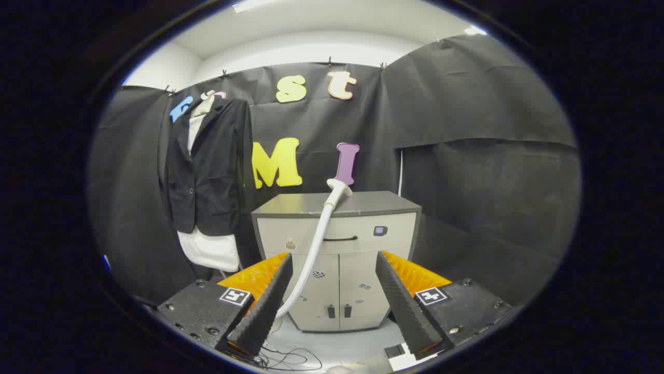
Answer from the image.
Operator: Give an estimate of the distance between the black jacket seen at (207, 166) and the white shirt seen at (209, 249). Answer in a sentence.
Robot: The straight-line distance between the black jacket seen at (207, 166) and the white shirt seen at (209, 249) is 36.8 cm.
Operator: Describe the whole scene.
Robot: A fisheye view shows an indoor space hung with black fabric, where large coloured letters and a dark jacket over a white garment are on display. A pale cabinet with a grey top, a drawer and two doors stands in the middle, with a long white tube-like object reaching up to its top. Two dark gripper jaws with orange parts and square black-and-white markers are in the foreground.
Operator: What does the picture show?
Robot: A gripper's two jaws face a small cabinet with a white hose-like object against it, with a hanging jacket and colourful letters on black curtains behind.
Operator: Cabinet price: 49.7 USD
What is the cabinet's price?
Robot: The cabinet's price is 49.7 USD.
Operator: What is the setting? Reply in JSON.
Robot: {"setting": "indoor area enclosed by black curtains"}
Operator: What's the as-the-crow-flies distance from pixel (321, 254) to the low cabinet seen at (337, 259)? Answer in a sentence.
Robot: The straight-line distance between pixel (321, 254) and the low cabinet seen at (337, 259) is 6.0 cm.
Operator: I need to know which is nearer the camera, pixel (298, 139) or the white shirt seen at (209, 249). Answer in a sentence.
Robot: Measured from the camera, the closer of pixel (298, 139) and the white shirt seen at (209, 249) is the white shirt seen at (209, 249).
